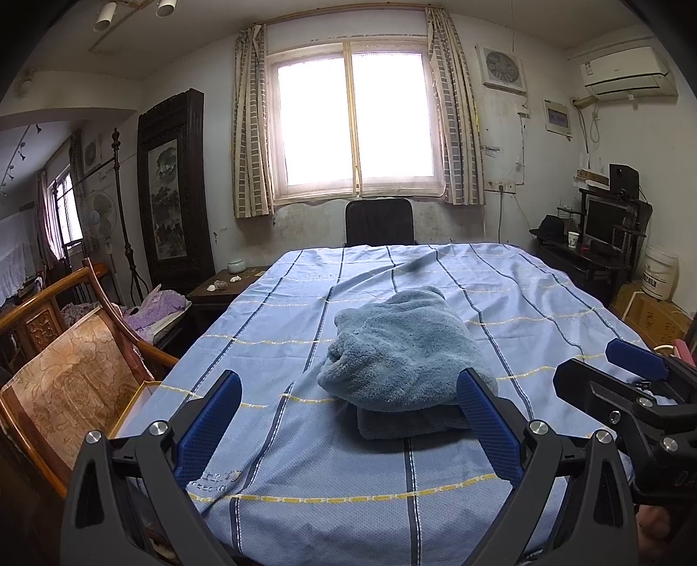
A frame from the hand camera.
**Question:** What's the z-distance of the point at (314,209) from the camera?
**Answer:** 170.3 cm.

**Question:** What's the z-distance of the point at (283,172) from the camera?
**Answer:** 169.4 cm.

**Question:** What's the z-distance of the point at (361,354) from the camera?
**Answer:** 24.5 cm.

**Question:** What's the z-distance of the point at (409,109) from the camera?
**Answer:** 143.1 cm.

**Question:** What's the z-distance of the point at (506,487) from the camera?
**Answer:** 17.5 cm.

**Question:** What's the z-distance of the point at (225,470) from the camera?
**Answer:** 21.8 cm.

